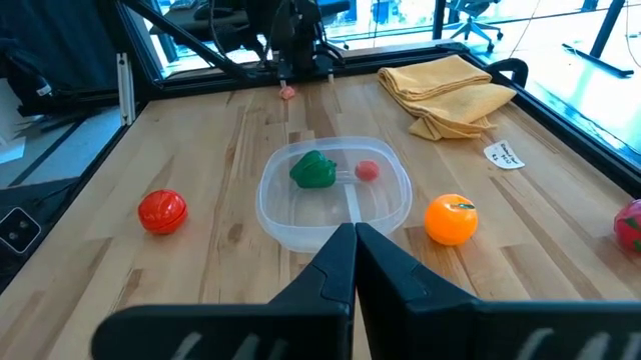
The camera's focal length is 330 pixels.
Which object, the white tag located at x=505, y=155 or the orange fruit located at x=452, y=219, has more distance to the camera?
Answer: white tag
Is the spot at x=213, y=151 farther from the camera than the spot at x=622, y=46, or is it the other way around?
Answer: spot at x=622, y=46
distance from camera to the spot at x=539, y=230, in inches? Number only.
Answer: 14.0
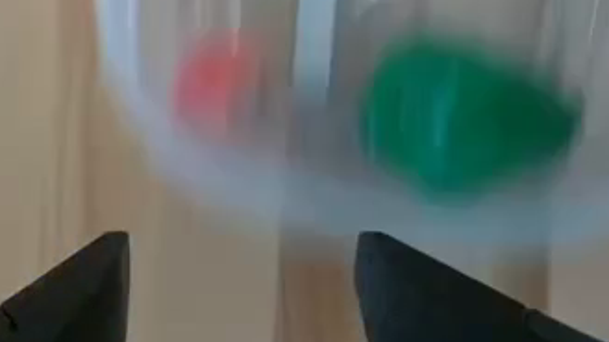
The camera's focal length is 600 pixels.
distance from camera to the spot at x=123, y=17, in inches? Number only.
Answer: 8.1
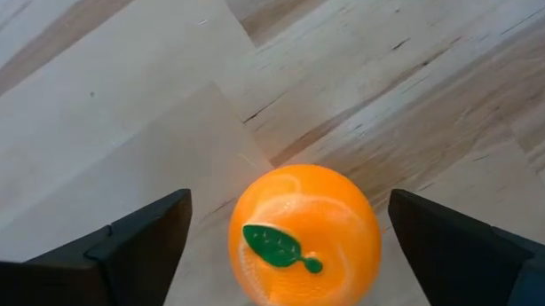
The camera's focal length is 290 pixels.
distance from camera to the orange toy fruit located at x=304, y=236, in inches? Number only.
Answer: 3.1
